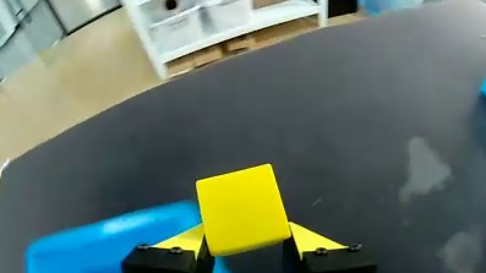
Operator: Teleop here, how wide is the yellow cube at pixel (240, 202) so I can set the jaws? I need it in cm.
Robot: 3.2 centimeters
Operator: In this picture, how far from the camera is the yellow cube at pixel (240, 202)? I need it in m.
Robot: 0.099 meters
